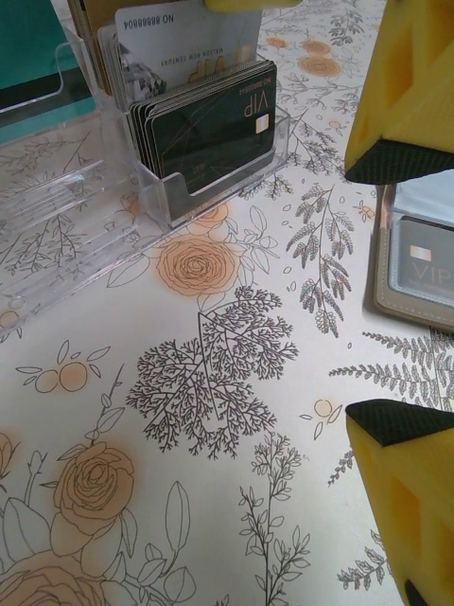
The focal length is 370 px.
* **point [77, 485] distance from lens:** 127 mm
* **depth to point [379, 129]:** 69 mm
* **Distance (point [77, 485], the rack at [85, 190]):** 157 mm
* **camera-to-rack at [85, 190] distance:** 213 mm
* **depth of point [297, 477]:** 134 mm
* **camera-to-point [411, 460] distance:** 63 mm
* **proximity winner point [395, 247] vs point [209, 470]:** point [209, 470]
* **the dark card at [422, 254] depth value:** 194 mm
